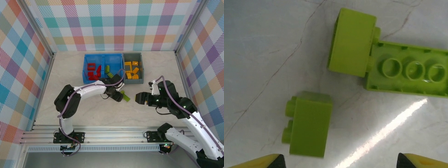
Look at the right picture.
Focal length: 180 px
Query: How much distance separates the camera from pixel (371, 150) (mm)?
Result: 133 millimeters from the camera.
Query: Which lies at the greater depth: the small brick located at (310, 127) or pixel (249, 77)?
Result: Pixel (249, 77).
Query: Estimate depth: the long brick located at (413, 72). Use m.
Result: The long brick located at (413, 72) sits about 0.120 meters away.
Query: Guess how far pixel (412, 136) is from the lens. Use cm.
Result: I'd say 13.5 centimeters.
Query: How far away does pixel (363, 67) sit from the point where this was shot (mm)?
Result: About 95 millimeters.
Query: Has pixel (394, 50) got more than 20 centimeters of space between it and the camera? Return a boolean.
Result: False
